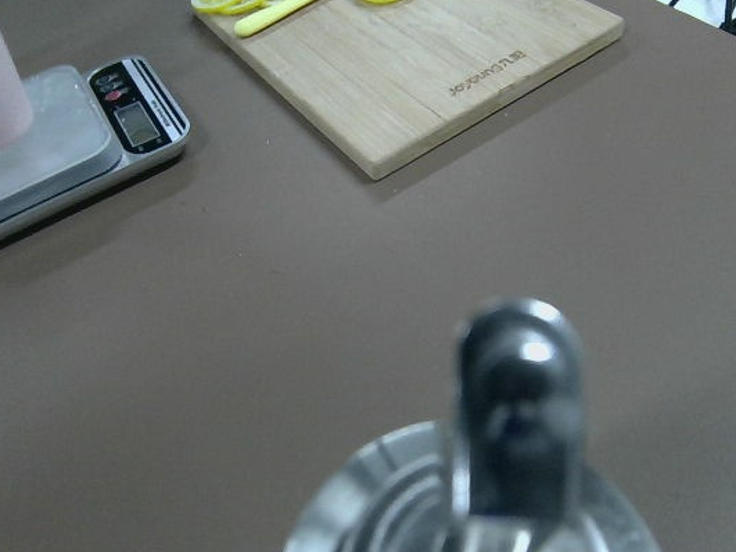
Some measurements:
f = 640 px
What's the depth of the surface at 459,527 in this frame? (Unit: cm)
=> I'd say 18.4 cm.
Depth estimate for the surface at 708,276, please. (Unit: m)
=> Somewhere near 0.354 m.
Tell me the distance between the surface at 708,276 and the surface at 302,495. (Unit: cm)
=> It comes to 25.1 cm.
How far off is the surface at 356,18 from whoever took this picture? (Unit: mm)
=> That's 553 mm.
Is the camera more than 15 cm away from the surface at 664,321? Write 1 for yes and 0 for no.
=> 1
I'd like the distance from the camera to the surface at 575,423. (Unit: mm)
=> The surface at 575,423 sits about 299 mm away.
